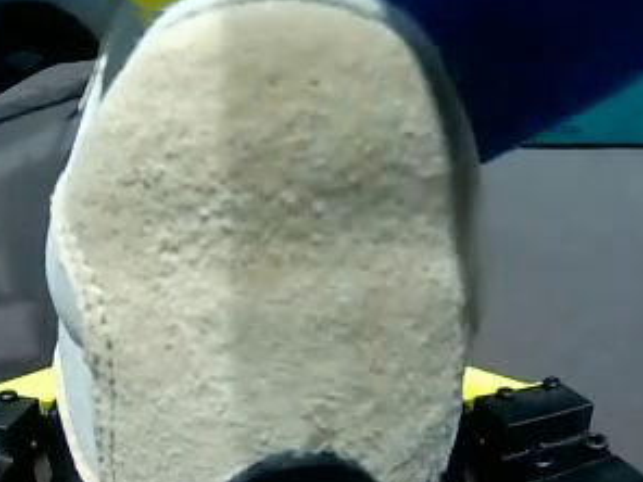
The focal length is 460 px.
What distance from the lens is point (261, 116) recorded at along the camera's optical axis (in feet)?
0.149

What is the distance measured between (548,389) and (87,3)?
104.05 inches

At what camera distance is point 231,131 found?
4.5 centimetres

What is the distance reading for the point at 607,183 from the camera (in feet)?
1.095

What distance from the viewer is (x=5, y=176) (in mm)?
290

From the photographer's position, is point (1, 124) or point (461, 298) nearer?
point (461, 298)

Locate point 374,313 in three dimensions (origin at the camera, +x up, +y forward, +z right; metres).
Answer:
(-0.009, 0.055, 0.006)

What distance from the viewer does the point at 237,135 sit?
0.149 feet

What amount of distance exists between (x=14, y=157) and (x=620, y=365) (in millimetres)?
439

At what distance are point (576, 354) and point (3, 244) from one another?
11.42 inches

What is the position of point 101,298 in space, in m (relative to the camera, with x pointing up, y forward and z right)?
(-0.007, 0.051, -0.026)

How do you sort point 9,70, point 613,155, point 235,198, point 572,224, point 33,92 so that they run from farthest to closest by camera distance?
point 9,70 > point 33,92 > point 613,155 > point 572,224 > point 235,198

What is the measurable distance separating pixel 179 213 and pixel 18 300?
0.177 meters

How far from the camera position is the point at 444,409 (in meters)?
0.061

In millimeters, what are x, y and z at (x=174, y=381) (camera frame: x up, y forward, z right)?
(-17, 52, -17)

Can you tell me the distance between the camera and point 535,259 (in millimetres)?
231

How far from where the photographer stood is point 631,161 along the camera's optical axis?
387 mm

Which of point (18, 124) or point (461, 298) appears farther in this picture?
point (18, 124)

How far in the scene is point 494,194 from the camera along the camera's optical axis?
0.989 ft

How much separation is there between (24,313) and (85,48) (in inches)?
98.01

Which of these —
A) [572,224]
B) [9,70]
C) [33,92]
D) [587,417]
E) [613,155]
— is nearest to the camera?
[587,417]

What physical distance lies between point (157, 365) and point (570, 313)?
0.644 ft

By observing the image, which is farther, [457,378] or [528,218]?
[528,218]
